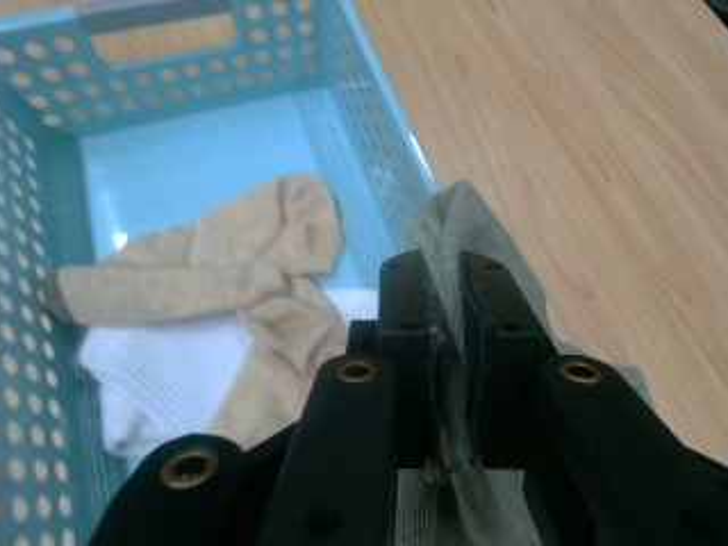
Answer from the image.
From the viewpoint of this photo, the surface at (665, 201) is 33.5 cm away.
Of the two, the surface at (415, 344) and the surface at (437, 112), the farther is the surface at (437, 112).
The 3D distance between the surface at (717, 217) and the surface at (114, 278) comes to 38.4 cm.
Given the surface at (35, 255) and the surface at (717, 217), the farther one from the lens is the surface at (717, 217).
